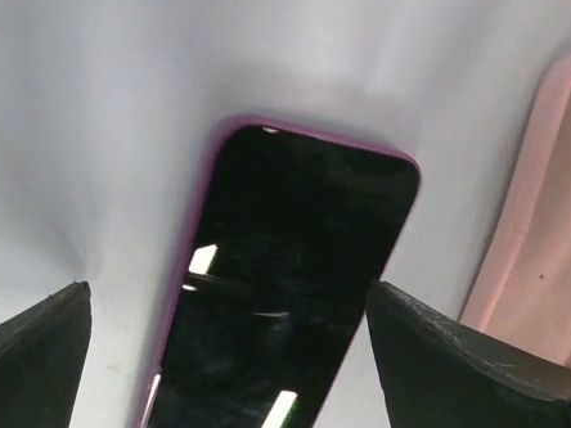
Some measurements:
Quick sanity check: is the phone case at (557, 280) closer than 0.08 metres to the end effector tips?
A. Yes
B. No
B
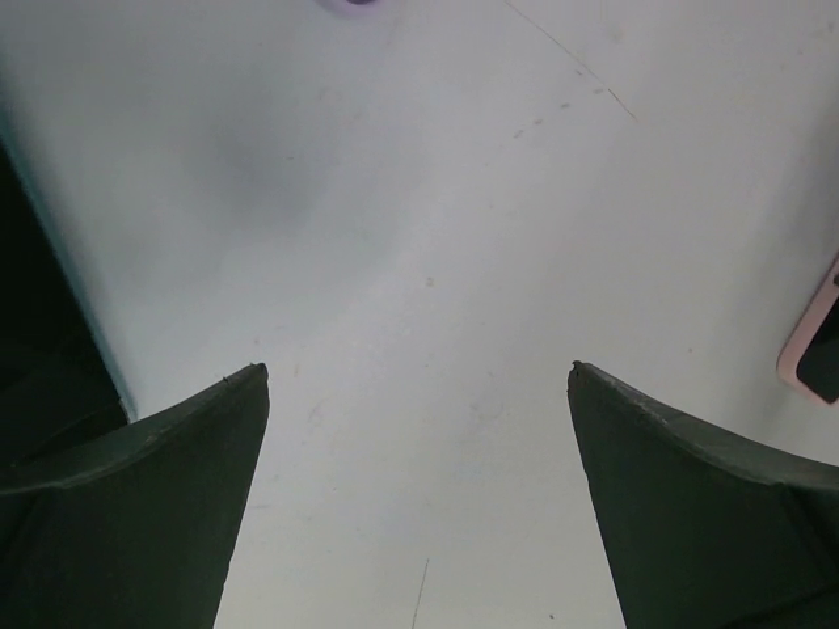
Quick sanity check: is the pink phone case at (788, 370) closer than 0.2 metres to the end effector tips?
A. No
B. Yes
A
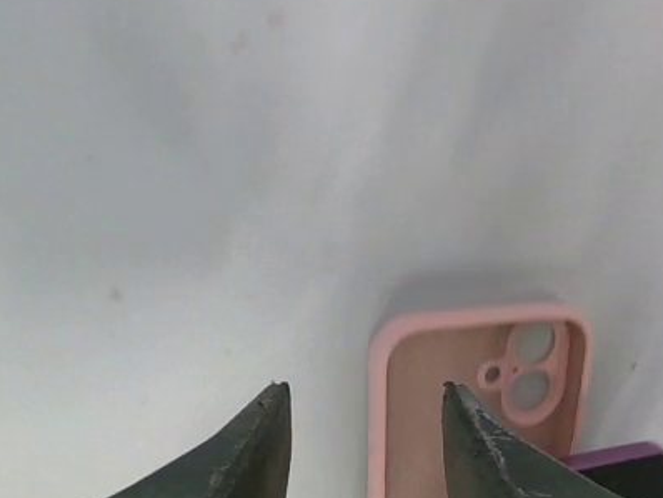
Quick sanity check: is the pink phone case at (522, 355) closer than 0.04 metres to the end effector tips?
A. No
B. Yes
A
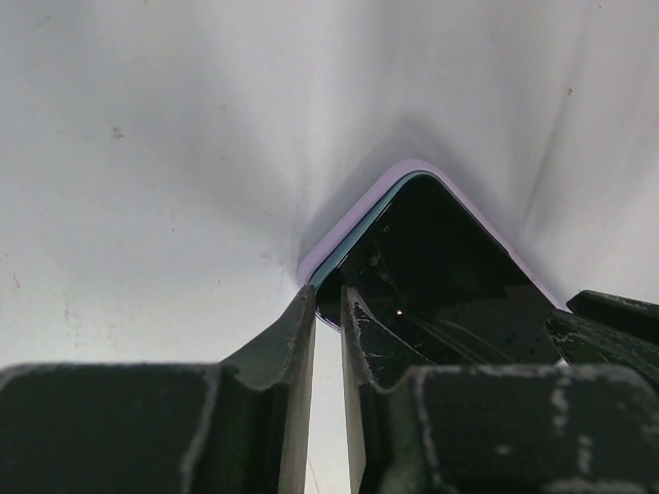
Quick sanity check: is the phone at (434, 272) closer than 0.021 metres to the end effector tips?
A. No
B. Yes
A
